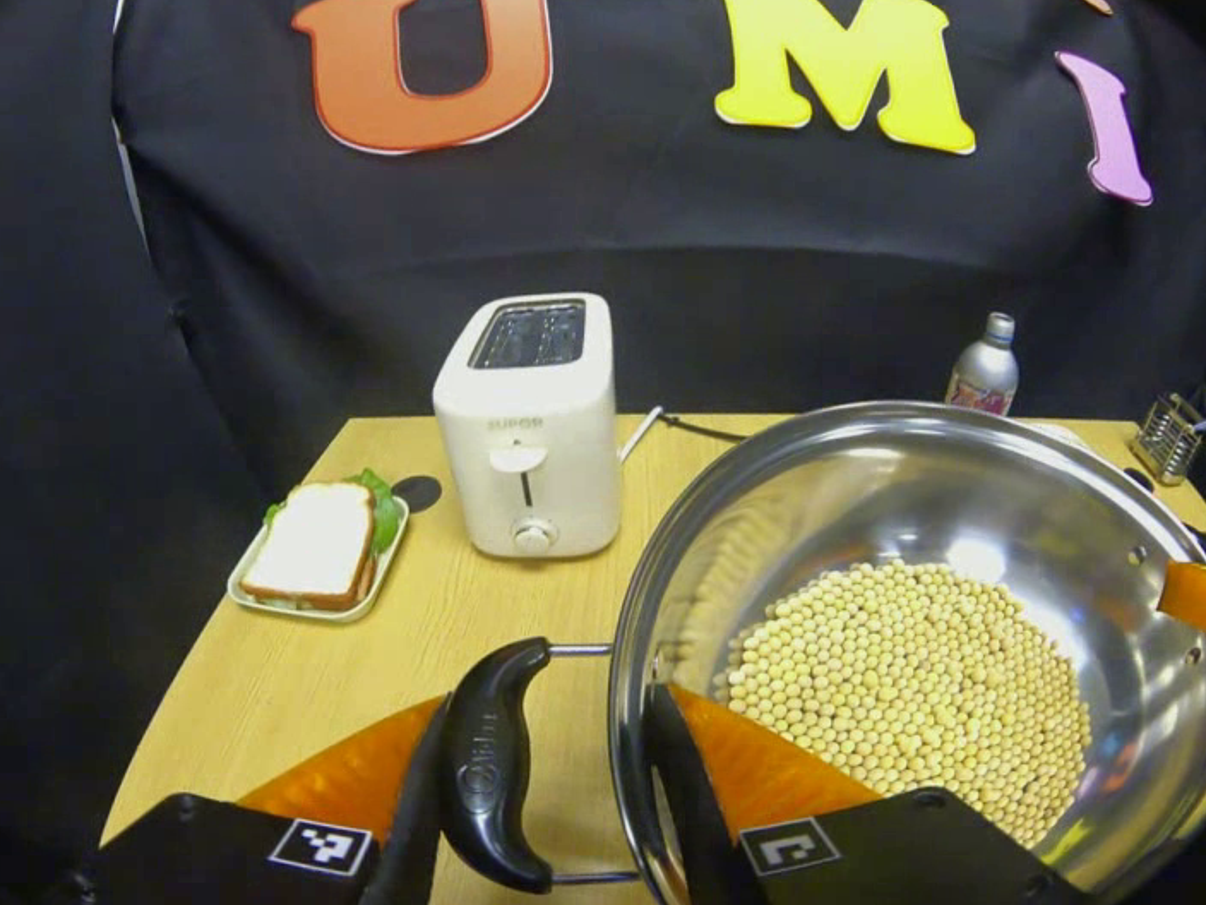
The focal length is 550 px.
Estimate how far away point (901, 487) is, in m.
0.20
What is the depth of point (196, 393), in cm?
57.3
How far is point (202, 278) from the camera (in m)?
0.53
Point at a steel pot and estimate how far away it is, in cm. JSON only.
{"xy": [987, 509], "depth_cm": 20.0}
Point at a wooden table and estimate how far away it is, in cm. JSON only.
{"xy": [302, 681], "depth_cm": 32.0}
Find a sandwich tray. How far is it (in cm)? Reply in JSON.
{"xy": [321, 547], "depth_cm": 38.0}
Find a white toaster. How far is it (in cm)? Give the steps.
Location: (528, 432)
Edge pixels: (443, 434), (617, 421)
Apparent span = √((617 − 443)² + (434 − 421)²) = 174 px
Physical span ≈ 11.2 cm
Distance = focal length × physical span / apparent span = 550 × 11.2 / 174 = 35.4 cm
